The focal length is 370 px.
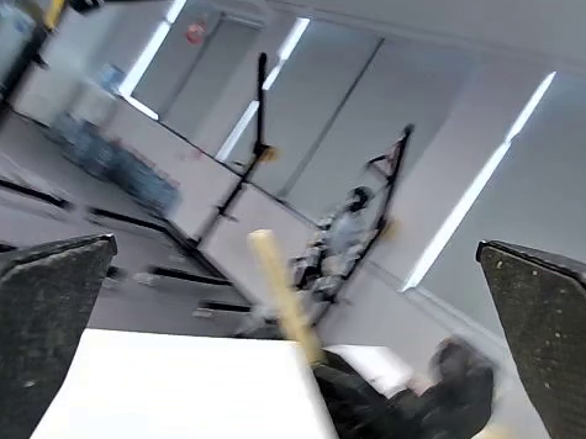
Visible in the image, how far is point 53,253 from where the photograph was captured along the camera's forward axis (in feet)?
0.248

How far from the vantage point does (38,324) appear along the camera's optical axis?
2.83 inches

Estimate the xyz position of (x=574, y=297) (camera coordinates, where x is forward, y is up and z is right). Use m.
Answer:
(0.063, -0.014, 0.049)

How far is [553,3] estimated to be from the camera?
73.52 inches

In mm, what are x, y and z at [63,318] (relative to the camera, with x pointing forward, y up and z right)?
(80, -21, -47)

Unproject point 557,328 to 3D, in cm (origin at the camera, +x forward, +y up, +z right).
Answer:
(6.7, -2.0, 4.8)

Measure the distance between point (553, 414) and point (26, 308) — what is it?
9.8cm

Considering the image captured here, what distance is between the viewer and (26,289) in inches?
2.69

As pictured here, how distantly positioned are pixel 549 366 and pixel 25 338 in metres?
0.096

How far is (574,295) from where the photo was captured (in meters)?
0.063

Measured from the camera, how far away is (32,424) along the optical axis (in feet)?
0.233

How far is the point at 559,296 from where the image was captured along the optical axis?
67 mm

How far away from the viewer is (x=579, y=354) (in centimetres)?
6.2

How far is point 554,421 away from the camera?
68 millimetres
